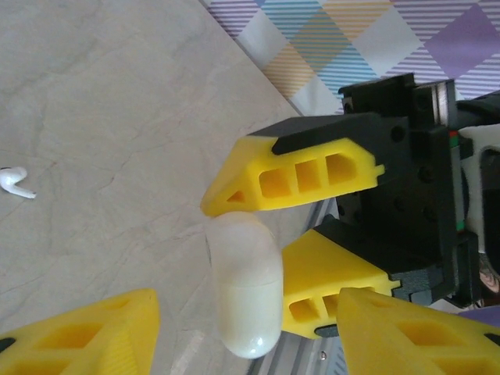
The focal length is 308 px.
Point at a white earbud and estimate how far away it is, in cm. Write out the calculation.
Location: (14, 179)
Edges: (18, 166), (18, 195)
Apparent span = 195 − 166 = 29 px
Real span ≈ 2.5 cm
Depth = focal length × real span / apparent span = 308 × 2.5 / 29 = 26.6 cm
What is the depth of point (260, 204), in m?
0.11
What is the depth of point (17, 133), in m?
0.28
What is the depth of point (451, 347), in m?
0.06
